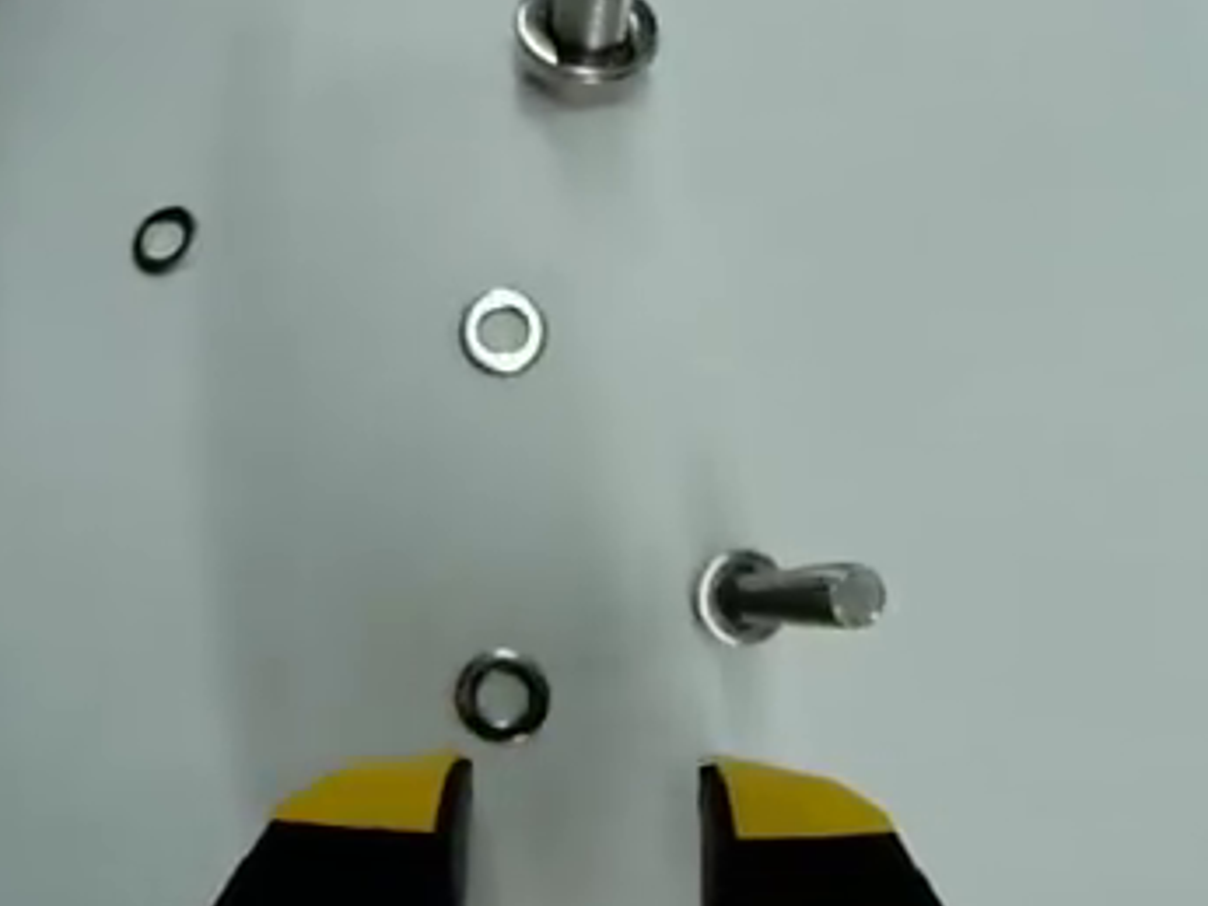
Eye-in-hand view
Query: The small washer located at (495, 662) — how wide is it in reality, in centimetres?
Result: Somewhere near 1.8 cm.
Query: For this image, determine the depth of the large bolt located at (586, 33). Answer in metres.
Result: About 0.156 m from the camera.
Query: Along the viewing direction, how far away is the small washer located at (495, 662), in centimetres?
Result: It's about 14.5 cm away.
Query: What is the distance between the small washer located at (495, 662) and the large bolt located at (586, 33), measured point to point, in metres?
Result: approx 0.142 m
